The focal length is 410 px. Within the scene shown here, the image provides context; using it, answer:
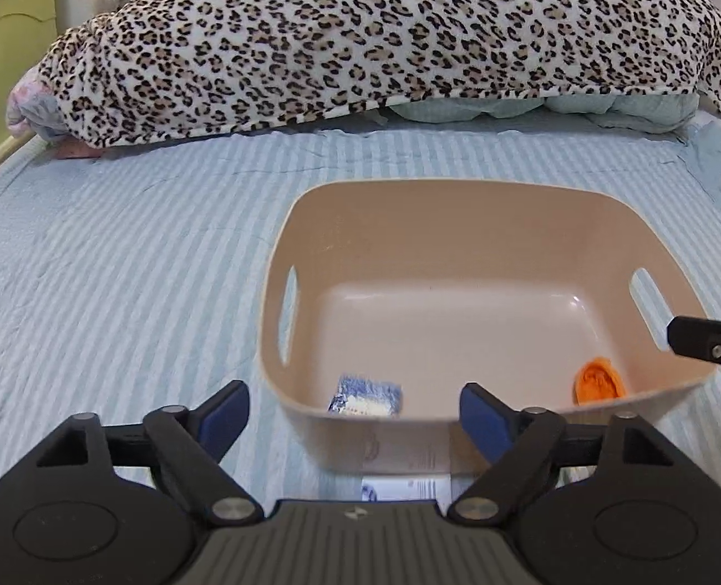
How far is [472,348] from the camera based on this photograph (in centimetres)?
34.2

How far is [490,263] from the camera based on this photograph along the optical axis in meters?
0.364

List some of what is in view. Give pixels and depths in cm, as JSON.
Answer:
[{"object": "leopard-print blanket", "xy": [384, 22], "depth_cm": 51.4}, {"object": "blue-and-white packet", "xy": [367, 397], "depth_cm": 28.7}, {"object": "beige plastic basket", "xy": [445, 205], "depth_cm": 32.8}, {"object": "white printed packet", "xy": [406, 488], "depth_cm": 24.8}]

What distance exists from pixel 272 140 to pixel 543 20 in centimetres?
47.5

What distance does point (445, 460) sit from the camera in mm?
226

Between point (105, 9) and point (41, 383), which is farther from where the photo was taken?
point (105, 9)

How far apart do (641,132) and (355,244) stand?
66.8cm

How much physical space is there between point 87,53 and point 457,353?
0.773 metres

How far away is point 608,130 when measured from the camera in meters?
0.632

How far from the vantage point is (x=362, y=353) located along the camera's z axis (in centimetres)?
34.4

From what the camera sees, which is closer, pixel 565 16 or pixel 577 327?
pixel 577 327

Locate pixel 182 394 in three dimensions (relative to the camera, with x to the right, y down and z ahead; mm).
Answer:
(-146, 84, 310)

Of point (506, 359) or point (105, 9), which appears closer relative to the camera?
point (506, 359)

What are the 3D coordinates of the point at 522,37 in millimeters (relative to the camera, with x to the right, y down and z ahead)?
(251, -393, 517)

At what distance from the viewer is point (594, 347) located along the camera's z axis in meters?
0.335

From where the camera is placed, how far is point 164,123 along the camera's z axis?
0.613 metres

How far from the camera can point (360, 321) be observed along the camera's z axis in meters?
0.365

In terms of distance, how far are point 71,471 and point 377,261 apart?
1.050 ft
